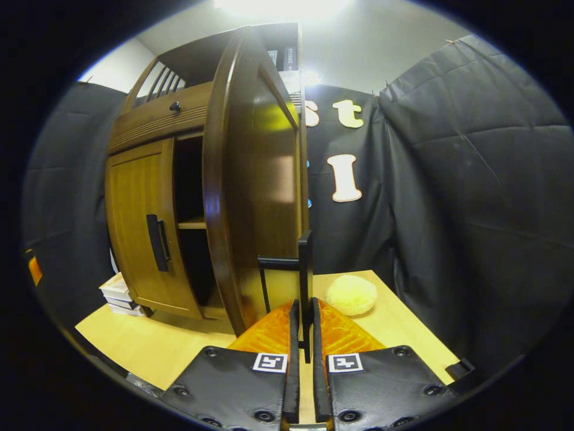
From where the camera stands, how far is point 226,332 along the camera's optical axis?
47.2cm

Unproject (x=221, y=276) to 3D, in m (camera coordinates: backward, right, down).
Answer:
(-0.107, -0.041, 0.041)

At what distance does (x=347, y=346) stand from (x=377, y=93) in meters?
1.62

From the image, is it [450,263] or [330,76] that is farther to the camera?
[330,76]

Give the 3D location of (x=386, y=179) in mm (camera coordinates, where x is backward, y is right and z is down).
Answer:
(-969, 561, -235)

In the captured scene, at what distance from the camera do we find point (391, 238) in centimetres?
93.1

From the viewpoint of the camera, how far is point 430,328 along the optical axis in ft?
1.96

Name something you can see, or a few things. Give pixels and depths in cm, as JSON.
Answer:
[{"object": "pale fluffy ball", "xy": [351, 294], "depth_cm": 51.8}]

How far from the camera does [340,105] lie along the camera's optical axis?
1005 millimetres

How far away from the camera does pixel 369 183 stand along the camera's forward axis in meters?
1.03

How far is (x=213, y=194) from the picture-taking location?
9.9 cm

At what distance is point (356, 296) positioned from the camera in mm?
509

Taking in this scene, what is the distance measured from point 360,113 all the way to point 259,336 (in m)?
1.32

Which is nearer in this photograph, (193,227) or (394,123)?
(193,227)

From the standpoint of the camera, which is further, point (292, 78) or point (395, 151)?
point (395, 151)

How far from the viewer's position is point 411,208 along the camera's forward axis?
78.8cm

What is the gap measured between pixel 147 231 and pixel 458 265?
108.6cm

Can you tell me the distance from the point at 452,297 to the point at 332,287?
0.60 meters
